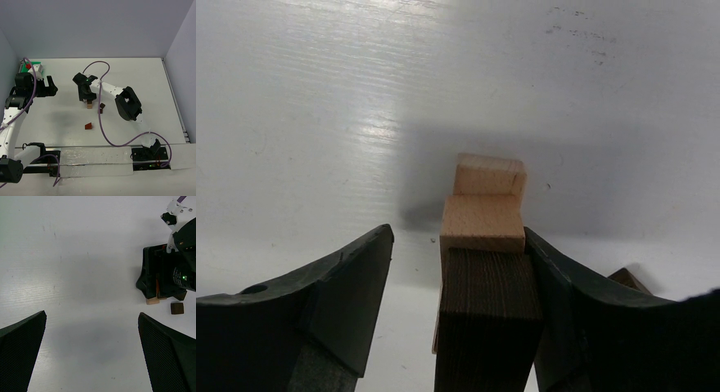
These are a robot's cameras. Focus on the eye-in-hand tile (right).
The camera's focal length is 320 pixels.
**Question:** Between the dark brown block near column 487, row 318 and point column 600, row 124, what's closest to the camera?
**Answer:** The dark brown block near column 487, row 318

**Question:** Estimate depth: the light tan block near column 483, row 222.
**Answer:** 125 mm

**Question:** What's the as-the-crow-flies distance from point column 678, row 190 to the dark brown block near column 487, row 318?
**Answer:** 116 mm

